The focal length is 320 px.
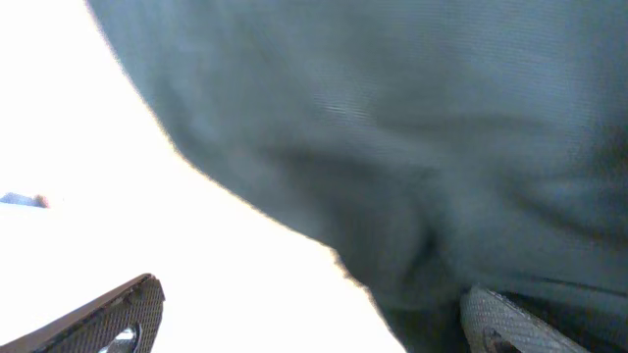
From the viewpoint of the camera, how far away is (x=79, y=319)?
0.209 ft

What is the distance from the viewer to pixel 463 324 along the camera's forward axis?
0.10 metres

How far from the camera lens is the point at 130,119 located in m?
0.24

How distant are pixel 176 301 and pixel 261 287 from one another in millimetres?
93

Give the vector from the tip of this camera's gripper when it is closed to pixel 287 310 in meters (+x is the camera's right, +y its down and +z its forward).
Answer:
(-0.012, 0.039, 0.078)

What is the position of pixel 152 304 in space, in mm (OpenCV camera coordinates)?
(-45, 37, 89)

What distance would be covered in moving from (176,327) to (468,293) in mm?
223

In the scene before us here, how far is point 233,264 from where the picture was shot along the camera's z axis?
0.639 feet

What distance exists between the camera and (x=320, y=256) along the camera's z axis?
157mm

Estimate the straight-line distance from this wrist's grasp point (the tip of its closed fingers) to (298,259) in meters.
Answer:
0.07

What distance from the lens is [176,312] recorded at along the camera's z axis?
23.7 cm

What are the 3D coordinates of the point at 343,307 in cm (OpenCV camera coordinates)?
(1.6, 6.4, 15.3)

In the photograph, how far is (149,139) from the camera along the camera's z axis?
233 mm

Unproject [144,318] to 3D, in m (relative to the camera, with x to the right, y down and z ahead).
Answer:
(-0.045, 0.039, 0.085)

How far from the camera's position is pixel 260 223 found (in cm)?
17.8

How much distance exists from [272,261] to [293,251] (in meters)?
0.02

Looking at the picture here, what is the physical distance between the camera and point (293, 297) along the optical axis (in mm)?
170

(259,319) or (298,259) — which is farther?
(259,319)

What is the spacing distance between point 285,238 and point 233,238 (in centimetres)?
4.1

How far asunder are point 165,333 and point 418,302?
0.22 metres
